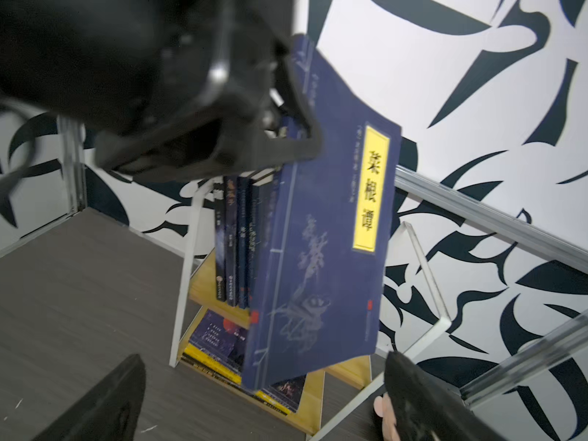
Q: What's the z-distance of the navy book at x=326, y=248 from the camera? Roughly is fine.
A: about 18 centimetres
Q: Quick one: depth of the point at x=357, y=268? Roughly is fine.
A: about 20 centimetres
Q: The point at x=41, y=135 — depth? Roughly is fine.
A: about 49 centimetres
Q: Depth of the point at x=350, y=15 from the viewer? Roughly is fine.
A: about 40 centimetres
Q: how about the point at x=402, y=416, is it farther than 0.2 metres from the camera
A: no
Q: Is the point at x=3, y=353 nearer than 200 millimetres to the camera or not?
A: no
